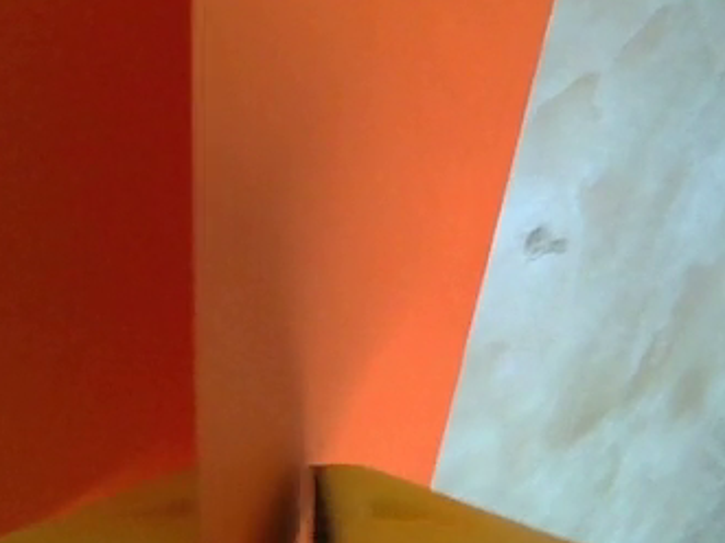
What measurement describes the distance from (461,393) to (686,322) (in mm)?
97

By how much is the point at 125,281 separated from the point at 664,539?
0.249 m

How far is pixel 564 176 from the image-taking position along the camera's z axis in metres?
0.155

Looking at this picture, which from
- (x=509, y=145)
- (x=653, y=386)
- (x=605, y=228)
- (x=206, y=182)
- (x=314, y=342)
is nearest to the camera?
(x=206, y=182)

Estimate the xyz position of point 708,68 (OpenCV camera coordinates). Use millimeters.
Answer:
(71, -42, 182)

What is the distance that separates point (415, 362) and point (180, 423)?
49 mm

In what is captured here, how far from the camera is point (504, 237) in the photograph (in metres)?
0.148

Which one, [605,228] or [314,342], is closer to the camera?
[314,342]

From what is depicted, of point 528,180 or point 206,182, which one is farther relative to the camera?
point 528,180

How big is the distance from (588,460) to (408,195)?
119 millimetres

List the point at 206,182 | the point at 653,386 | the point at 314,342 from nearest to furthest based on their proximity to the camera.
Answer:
the point at 206,182
the point at 314,342
the point at 653,386

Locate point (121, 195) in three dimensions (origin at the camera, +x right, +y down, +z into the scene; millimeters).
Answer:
(-24, -8, 84)

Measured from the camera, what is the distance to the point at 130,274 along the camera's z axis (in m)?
0.089

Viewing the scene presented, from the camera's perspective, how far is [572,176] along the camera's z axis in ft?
0.516

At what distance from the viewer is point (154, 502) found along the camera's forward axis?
8.0cm

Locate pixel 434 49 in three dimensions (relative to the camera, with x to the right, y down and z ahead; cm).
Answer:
(0.9, -2.9, 11.3)

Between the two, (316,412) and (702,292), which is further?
(702,292)

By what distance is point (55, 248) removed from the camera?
0.269 ft

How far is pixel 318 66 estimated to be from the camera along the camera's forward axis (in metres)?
0.097

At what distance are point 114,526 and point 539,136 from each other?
96 millimetres

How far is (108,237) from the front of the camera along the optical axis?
85 millimetres

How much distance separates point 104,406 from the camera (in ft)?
0.304

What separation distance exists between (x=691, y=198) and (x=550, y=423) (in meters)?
0.060
